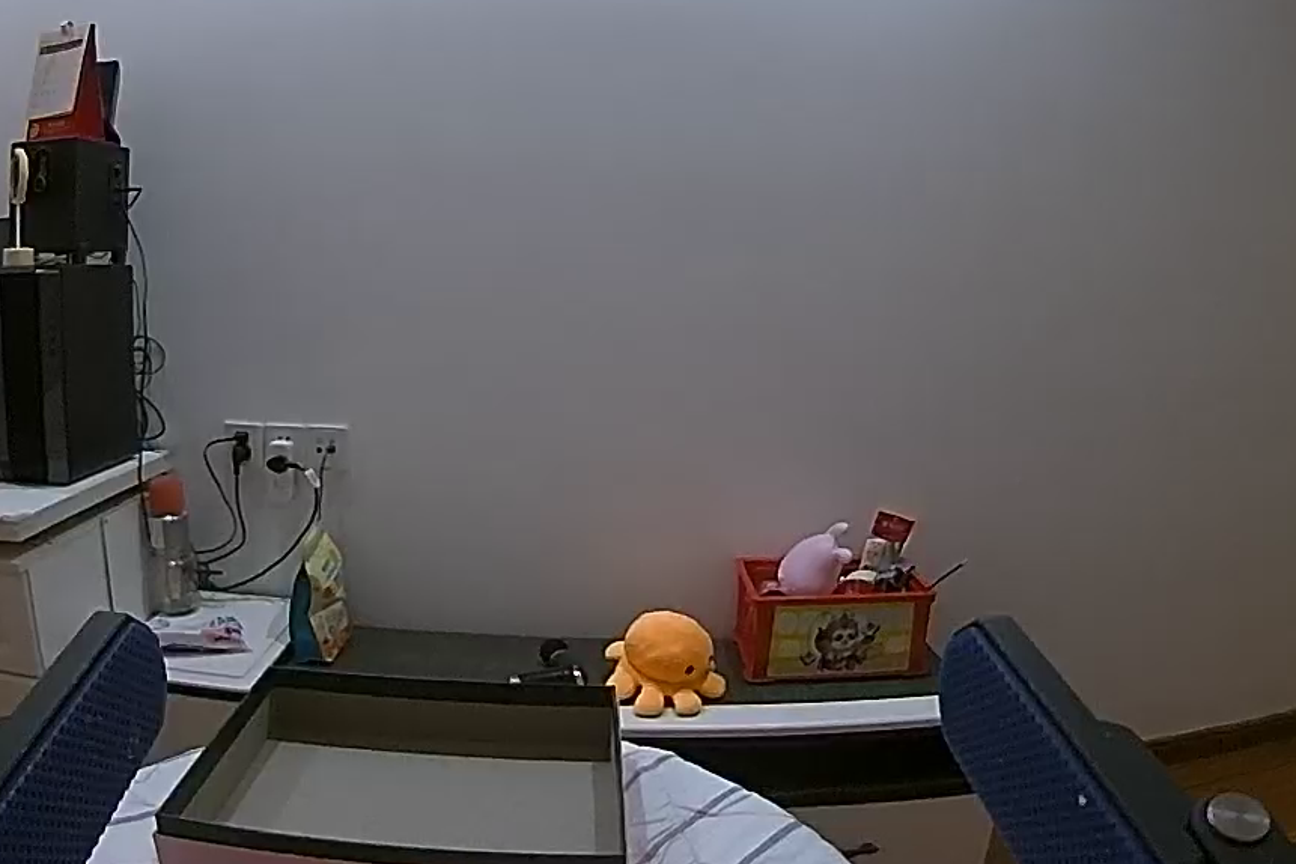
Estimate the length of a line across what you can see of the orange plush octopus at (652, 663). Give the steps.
True size ≈ 15.6 cm
Edges: (614, 663), (712, 663)
Apparent size = 712 - 614 = 98 px
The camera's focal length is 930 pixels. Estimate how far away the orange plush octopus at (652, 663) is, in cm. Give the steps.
Distance from the camera = focal length * true size / apparent size = 930 * 15.6 / 98 = 148.0 cm
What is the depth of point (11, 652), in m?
1.197
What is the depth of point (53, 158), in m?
1.390
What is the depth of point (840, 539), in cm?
155.3
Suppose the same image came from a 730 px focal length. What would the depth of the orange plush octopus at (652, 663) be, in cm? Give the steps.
Distance from the camera = focal length * true size / apparent size = 730 * 15.6 / 98 = 116.2 cm
